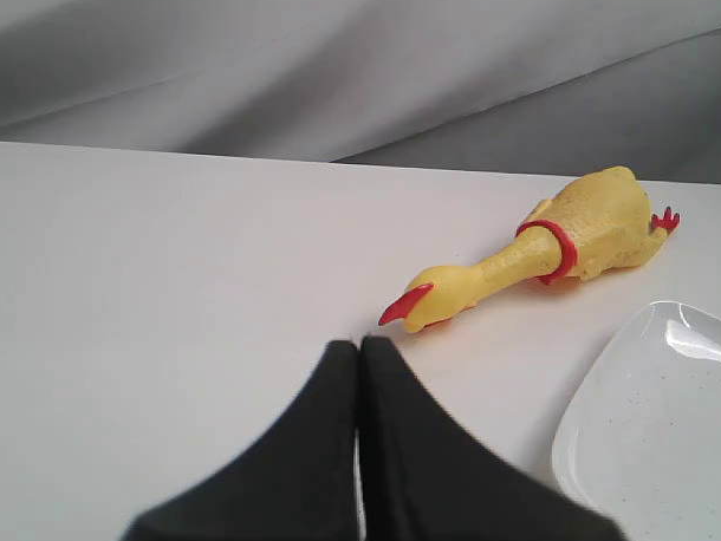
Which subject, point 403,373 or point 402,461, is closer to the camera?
point 402,461

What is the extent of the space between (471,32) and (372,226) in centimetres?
35.3

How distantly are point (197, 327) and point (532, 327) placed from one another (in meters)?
0.243

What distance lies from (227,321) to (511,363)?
0.657 ft

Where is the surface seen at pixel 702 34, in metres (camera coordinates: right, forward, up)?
(0.434, 0.740, 0.300)

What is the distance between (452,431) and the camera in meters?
0.082

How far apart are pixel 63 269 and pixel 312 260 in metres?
0.195

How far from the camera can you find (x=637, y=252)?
482 mm

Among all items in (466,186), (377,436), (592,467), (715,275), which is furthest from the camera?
(466,186)

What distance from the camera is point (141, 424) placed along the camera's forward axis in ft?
1.115

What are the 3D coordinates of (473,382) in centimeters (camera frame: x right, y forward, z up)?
(7.4, 38.4, -7.3)

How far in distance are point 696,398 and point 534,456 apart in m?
0.126

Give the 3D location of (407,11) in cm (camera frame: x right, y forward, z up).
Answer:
(5.8, 72.0, 32.4)

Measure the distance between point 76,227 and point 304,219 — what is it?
0.653 ft

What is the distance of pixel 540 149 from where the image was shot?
0.834 metres

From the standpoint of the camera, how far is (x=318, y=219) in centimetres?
54.9

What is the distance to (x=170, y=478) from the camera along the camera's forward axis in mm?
312

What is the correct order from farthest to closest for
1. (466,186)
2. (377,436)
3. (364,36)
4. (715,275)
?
(364,36) > (466,186) > (715,275) > (377,436)

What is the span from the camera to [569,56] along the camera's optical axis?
2.483ft

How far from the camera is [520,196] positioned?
0.611 meters

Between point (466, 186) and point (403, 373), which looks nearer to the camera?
point (403, 373)

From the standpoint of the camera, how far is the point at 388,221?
1.812ft

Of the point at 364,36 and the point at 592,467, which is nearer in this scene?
the point at 592,467
